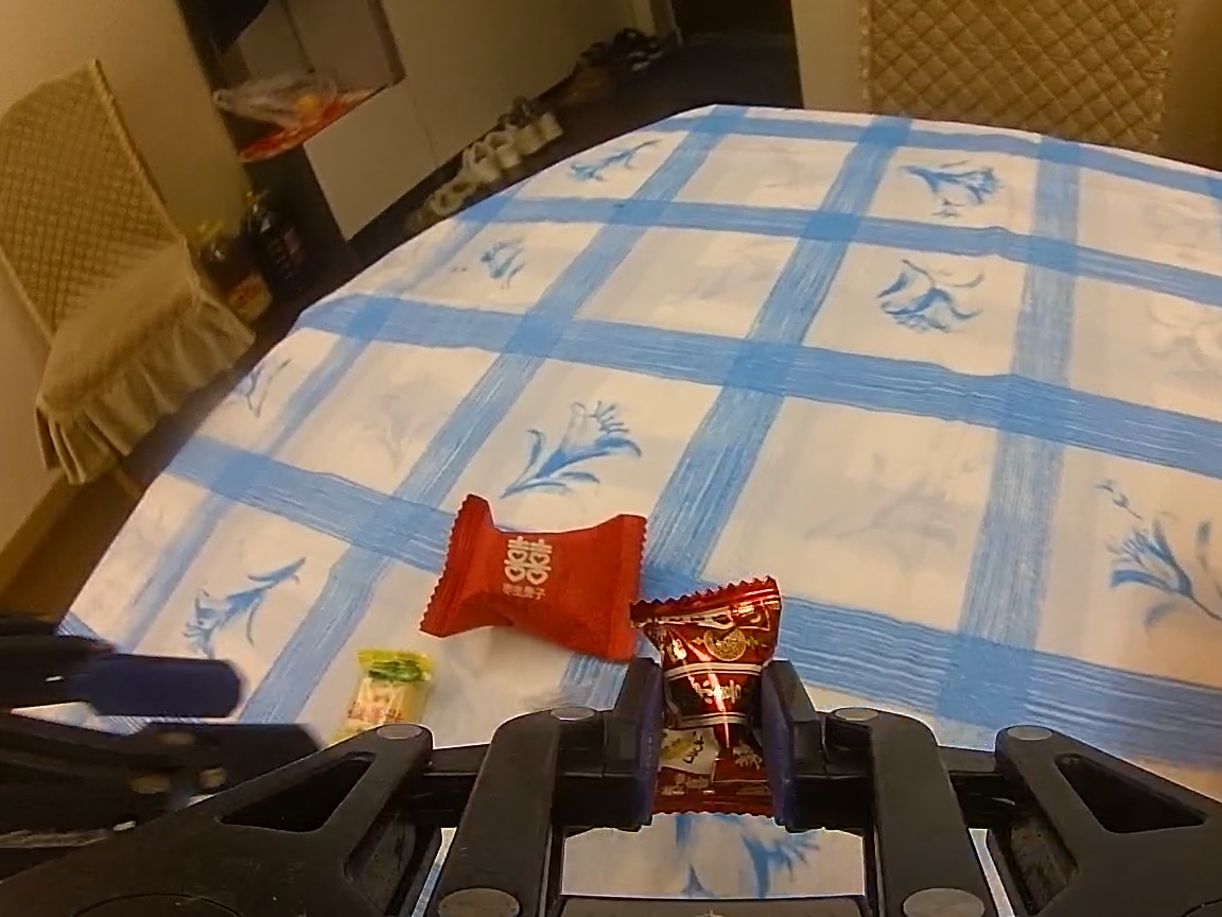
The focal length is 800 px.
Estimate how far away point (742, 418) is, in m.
0.309
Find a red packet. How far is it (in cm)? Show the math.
Location: (555, 586)
Edges: (444, 566), (637, 589)
Size in pixels = √((637 - 444)² + (589 - 566)²) = 194 px
Real size ≈ 6.3 cm
Distance from the camera = focal length · real size / size in pixels = 800 · 6.3 / 194 = 26.0 cm
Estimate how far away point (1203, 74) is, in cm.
92.7
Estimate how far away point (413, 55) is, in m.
1.904
